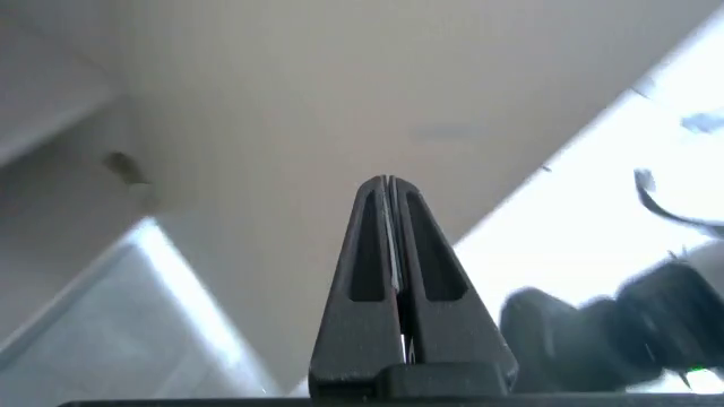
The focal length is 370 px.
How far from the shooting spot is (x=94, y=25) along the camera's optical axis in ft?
1.265

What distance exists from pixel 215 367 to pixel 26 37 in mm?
543

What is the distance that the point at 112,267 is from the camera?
64.3 cm

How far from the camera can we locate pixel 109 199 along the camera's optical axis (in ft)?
2.053

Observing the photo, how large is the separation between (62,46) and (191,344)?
47.6 cm

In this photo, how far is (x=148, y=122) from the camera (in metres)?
0.458

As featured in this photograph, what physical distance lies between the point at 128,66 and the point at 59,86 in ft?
0.258

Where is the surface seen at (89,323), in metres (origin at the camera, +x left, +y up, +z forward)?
(0.437, -0.185, 0.590)

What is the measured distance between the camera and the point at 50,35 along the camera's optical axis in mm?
426

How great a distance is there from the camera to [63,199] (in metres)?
0.592

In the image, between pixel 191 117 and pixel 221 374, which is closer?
pixel 191 117

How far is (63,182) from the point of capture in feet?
1.977

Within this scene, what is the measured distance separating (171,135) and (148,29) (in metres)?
0.129

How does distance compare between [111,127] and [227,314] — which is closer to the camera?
[111,127]

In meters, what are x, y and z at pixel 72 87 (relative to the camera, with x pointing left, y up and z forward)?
(0.324, 0.136, 0.412)

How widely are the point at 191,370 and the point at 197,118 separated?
43.9 cm

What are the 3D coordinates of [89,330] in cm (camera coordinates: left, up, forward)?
(43.3, -19.5, 58.6)

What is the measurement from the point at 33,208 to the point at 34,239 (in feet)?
0.159

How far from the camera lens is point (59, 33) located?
41.6 centimetres

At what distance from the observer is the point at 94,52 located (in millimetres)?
414
